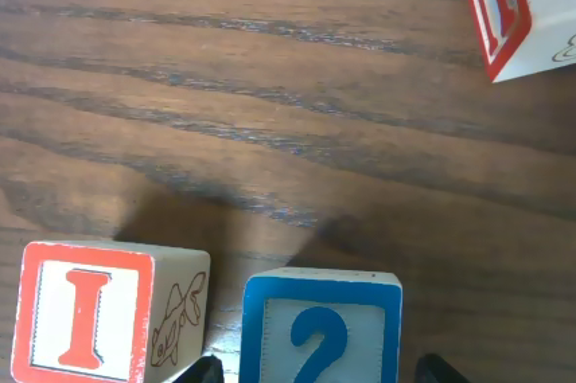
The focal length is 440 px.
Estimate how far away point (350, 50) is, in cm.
11.3
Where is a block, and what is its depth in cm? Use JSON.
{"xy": [112, 294], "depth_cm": 8.7}
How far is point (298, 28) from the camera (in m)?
0.115
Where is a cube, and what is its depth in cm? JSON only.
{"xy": [549, 30], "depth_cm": 8.1}
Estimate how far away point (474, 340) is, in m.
0.105
